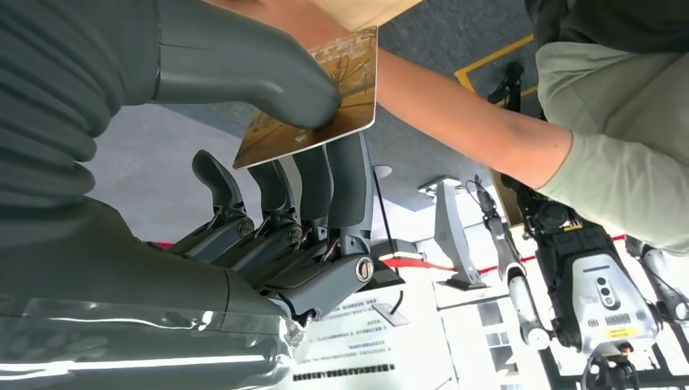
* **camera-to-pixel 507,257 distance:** 4.3 feet
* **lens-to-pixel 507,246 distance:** 4.3 feet
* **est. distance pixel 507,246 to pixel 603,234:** 1.0 feet
